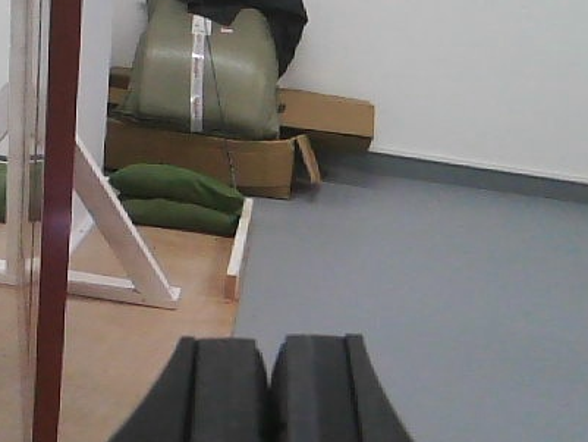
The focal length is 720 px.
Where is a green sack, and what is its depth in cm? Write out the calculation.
Pixel: (167, 182)
Opposite edges: (112, 175), (242, 196)
Apparent size = √((242 - 112)² + (196 - 175)²) = 132 px
True size ≈ 45.6 cm
Distance from the camera = focal length × true size / apparent size = 720 × 45.6 / 132 = 248.7 cm
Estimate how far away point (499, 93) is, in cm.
337.2
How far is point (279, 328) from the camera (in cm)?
201.4
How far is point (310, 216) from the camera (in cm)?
288.3
